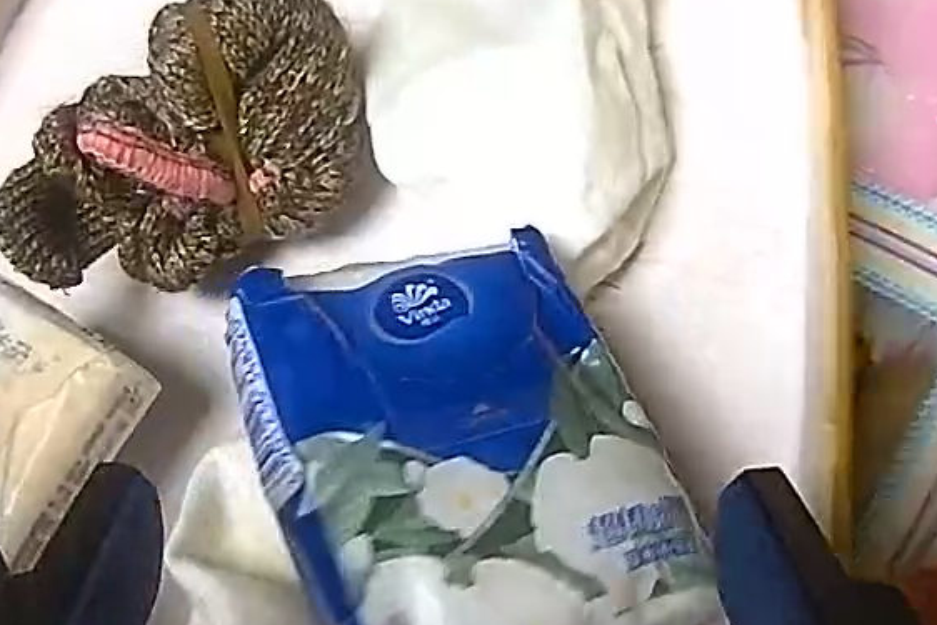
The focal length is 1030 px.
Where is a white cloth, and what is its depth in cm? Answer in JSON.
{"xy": [511, 64], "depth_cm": 20.0}
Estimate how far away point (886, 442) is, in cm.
17.7
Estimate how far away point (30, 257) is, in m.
0.199
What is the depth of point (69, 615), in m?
0.086
